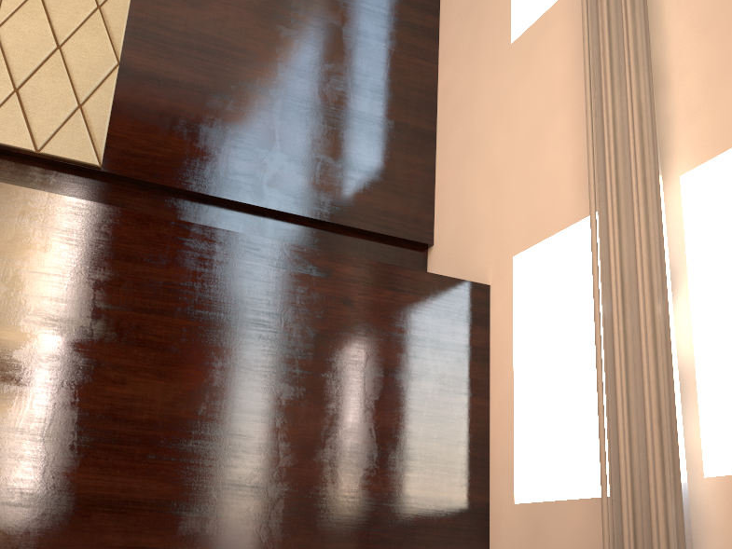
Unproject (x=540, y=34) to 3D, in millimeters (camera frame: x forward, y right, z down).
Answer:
(4082, 852, -1172)

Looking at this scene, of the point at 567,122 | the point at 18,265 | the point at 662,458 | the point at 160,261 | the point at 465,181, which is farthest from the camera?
the point at 465,181

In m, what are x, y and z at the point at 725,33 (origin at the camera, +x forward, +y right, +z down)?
(2.94, 1.26, -0.85)

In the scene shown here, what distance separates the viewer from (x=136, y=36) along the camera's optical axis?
432 centimetres

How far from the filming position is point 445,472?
3671mm

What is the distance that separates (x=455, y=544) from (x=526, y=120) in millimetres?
2014

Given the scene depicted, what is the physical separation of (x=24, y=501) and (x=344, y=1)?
3.37 metres

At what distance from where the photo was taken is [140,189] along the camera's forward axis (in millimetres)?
4153

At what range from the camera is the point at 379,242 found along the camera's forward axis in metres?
4.65

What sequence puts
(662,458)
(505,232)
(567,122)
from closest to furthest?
(662,458), (567,122), (505,232)

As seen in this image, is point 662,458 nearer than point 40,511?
Yes

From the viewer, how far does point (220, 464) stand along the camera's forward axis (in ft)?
10.7

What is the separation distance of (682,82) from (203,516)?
96.0 inches

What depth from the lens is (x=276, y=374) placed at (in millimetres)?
3474

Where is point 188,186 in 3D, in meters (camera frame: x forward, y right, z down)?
(4.19, -0.90, -0.45)

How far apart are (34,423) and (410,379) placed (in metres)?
1.60

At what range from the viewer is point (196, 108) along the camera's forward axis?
4343 millimetres

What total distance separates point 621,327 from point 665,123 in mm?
797

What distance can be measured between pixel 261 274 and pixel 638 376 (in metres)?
1.59

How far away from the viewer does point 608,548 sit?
283 centimetres

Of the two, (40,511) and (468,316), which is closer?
(40,511)

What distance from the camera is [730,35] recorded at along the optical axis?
2.91m

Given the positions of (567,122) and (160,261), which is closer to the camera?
(160,261)
